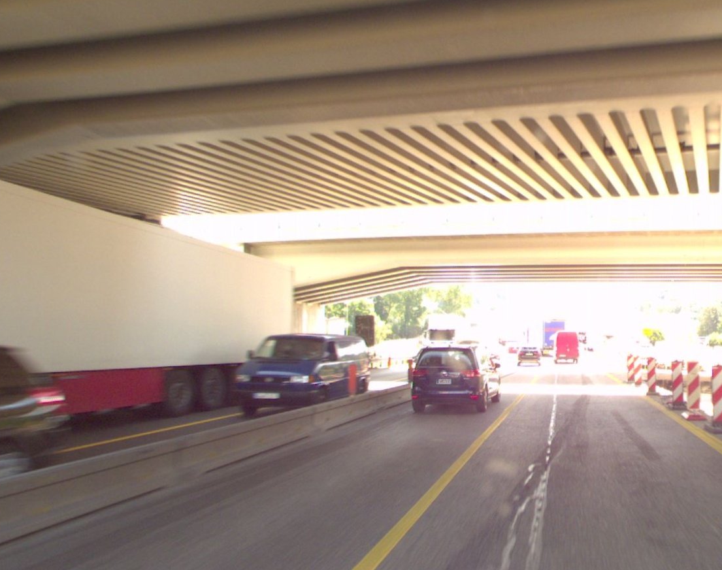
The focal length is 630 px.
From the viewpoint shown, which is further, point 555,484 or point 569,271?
point 569,271

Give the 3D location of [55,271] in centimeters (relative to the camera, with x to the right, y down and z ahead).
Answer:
(-468, -13, 1250)

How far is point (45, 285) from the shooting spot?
1233 cm

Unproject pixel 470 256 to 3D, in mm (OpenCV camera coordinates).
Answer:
(5720, -1496, 32443)

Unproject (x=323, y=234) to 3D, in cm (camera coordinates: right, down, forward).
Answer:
(-148, -249, 3520)

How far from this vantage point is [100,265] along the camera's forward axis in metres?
13.5

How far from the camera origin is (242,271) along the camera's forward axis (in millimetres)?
18429

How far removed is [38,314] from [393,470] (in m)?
6.81

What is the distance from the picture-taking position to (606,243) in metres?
28.8

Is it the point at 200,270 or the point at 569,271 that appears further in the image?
the point at 569,271

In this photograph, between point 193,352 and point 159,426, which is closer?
point 159,426

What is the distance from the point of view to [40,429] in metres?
7.60

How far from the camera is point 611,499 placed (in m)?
5.82

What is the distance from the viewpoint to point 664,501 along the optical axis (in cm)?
559

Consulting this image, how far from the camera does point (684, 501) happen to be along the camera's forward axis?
17.8 ft

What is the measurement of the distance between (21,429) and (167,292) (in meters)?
8.02

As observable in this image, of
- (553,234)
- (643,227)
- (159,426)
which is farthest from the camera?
(553,234)

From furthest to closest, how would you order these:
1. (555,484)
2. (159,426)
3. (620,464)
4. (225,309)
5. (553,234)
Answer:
1. (553,234)
2. (225,309)
3. (159,426)
4. (620,464)
5. (555,484)

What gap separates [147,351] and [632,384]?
17.0 meters

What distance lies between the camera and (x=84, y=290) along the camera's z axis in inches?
517

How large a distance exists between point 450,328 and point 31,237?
41309 mm

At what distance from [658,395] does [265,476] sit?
14106mm

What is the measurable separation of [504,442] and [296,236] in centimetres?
2695
